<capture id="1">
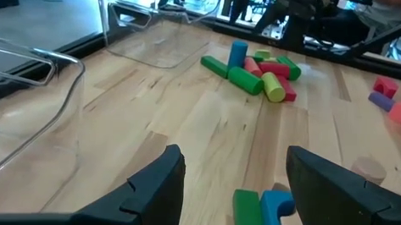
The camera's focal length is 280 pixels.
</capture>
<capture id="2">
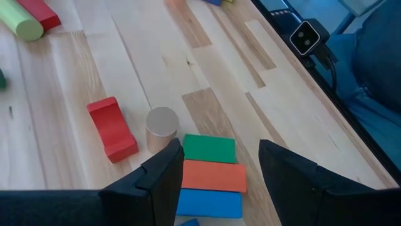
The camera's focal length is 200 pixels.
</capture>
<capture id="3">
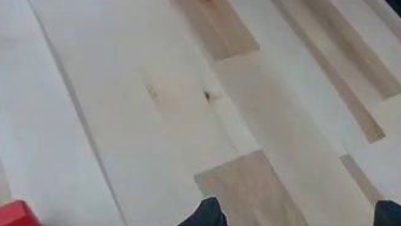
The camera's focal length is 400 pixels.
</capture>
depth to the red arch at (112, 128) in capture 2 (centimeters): 22.0
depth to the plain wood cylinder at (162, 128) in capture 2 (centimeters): 18.1
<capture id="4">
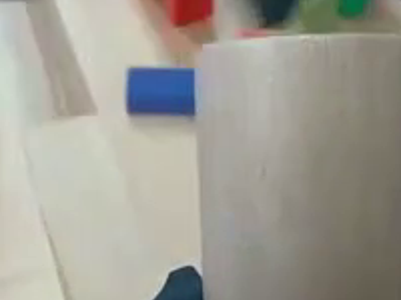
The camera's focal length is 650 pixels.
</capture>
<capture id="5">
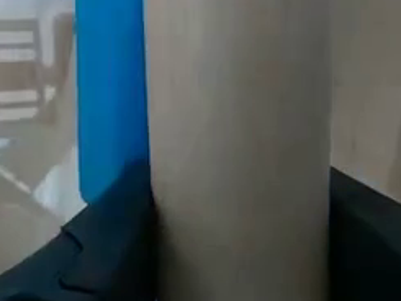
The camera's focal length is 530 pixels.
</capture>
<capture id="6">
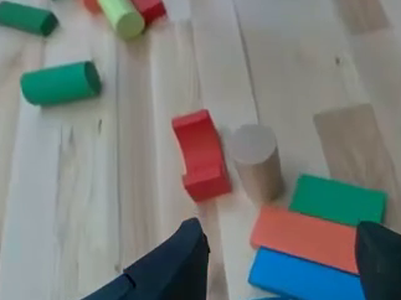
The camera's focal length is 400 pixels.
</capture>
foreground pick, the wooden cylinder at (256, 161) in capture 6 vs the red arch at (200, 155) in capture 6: wooden cylinder
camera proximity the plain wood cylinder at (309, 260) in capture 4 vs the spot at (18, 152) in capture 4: plain wood cylinder at (309, 260) in capture 4
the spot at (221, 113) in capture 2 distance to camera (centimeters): 27.4
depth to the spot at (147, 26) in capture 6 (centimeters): 42.3
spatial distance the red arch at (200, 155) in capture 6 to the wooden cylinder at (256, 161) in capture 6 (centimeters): 7.8
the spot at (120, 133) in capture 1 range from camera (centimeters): 34.3
